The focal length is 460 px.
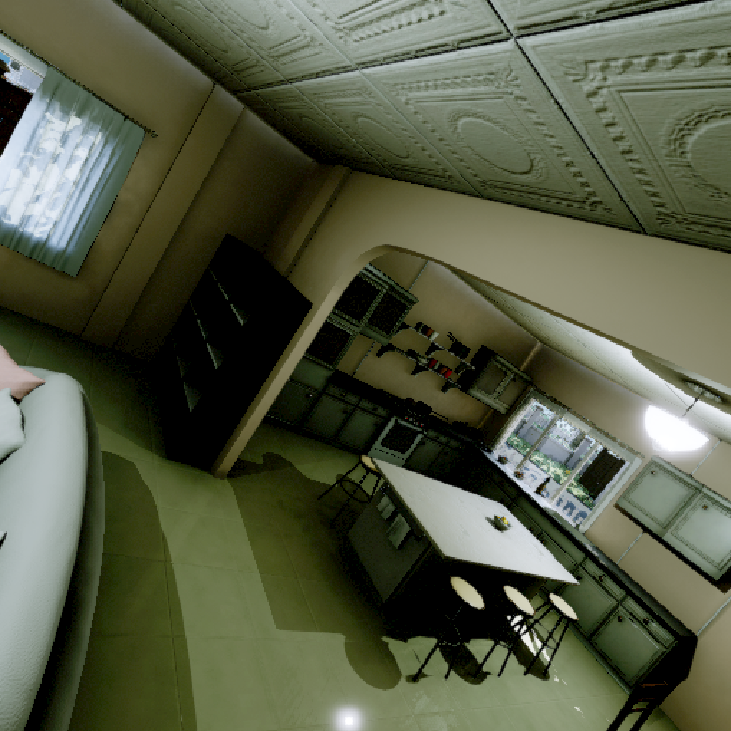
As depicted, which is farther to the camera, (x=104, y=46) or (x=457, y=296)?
(x=457, y=296)

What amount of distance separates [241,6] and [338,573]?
3715 millimetres

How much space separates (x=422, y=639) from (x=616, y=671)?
2.85 metres

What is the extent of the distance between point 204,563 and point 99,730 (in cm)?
113

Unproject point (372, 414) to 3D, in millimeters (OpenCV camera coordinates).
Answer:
(93, 657, 6199)

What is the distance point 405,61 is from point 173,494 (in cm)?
306

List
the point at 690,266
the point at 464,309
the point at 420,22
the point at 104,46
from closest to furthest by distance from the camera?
the point at 420,22
the point at 690,266
the point at 104,46
the point at 464,309

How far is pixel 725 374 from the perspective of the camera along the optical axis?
4.84ft

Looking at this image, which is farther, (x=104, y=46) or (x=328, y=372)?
(x=328, y=372)

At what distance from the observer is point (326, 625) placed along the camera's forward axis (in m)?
3.09

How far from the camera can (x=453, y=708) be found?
10.2 feet

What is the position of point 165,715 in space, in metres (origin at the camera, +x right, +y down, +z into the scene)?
(-0.88, 1.54, 2.00)

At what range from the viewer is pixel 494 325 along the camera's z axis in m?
7.17

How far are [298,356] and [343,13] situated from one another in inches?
94.6

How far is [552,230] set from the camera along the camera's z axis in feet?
7.22

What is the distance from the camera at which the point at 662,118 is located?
119cm

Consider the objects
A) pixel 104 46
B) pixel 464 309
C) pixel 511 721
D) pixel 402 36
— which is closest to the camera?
pixel 402 36

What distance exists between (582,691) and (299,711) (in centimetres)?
330

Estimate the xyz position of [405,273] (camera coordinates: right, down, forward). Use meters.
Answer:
(0.52, -1.21, 6.05)

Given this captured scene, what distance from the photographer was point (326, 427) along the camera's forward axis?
19.4ft

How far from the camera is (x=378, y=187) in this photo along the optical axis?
11.9 ft

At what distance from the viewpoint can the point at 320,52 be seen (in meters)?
2.11

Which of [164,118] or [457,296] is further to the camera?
[457,296]
